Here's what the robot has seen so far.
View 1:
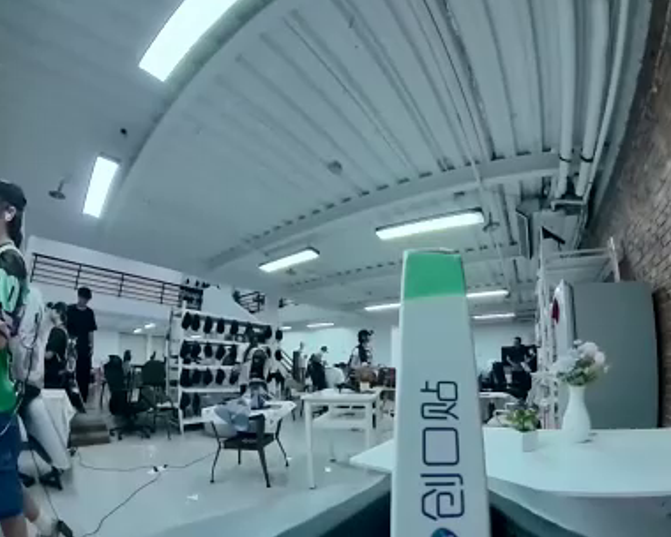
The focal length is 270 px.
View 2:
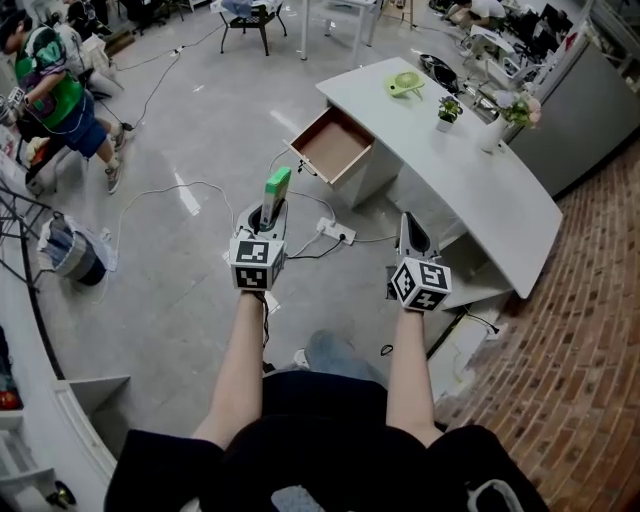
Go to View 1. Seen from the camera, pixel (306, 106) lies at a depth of 2.09 m.
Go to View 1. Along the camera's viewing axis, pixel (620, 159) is 1.24 m out.
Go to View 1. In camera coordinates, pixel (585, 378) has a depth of 0.56 m.
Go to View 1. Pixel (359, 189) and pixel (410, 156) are 0.75 m apart.
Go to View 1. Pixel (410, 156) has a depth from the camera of 2.43 m.
